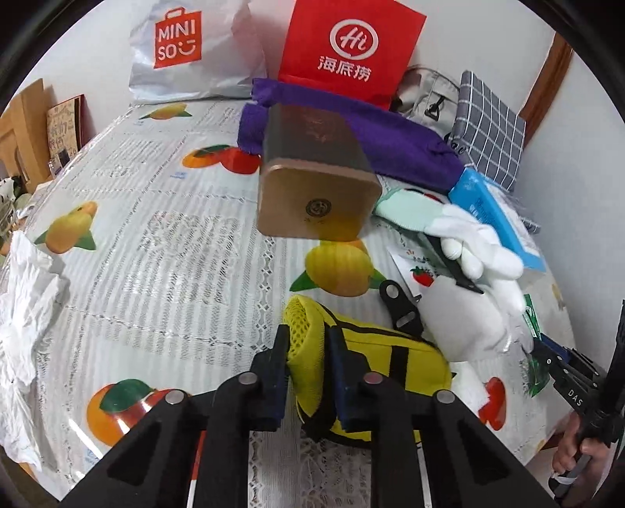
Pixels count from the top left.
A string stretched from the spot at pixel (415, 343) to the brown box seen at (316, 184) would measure 113 millimetres.
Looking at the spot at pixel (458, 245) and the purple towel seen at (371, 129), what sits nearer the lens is the spot at pixel (458, 245).
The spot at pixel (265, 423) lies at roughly 65 millimetres from the camera.
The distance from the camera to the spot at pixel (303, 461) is 101 millimetres.
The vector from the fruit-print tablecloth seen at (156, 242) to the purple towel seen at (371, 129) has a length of 374 millimetres.
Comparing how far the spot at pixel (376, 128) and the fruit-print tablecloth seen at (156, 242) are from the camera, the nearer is the fruit-print tablecloth seen at (156, 242).
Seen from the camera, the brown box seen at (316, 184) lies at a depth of 143 millimetres.
